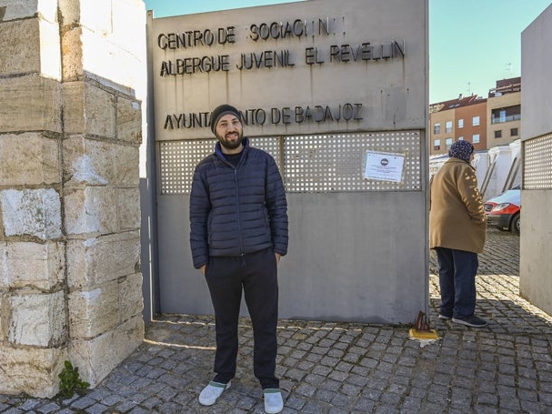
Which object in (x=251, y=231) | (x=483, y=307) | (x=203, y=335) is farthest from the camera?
(x=483, y=307)

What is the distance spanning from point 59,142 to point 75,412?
1953 mm

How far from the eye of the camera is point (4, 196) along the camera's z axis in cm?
316

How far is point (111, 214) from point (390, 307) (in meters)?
2.95

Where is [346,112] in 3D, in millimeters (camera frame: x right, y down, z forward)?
(736, -984, 4499)

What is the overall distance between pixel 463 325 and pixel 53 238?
399 centimetres

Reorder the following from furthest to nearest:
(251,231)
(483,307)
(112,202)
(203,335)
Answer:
(483,307)
(203,335)
(112,202)
(251,231)

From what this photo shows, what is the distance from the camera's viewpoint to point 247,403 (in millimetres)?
3098

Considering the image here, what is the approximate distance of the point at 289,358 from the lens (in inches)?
151

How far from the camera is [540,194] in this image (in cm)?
512

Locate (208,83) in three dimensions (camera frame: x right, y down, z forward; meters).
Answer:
(-0.75, -1.37, 4.79)

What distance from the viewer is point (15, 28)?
3.08 m

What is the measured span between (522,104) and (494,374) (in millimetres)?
3636

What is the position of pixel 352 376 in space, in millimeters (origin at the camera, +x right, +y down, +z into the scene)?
(616, 1365, 3495)

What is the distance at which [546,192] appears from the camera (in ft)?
16.3

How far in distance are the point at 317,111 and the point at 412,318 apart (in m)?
2.40

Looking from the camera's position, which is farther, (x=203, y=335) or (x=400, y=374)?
(x=203, y=335)

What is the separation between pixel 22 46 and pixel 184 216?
2385 millimetres

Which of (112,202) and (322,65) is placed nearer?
(112,202)

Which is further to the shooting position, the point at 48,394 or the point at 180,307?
the point at 180,307

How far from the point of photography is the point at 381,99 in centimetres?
443

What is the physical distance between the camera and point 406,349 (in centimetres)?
397

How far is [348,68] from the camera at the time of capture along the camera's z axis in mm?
4484
